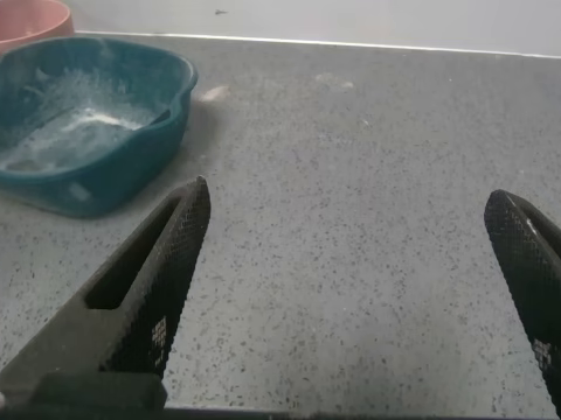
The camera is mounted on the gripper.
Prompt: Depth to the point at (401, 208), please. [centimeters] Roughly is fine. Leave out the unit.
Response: 34

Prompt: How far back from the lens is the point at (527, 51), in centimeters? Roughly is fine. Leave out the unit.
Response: 56

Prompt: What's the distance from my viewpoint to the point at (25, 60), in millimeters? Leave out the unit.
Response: 413

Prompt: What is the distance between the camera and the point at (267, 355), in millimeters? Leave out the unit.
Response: 254

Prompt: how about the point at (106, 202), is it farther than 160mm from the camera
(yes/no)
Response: yes

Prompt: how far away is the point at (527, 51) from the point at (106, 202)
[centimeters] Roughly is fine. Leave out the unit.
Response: 62

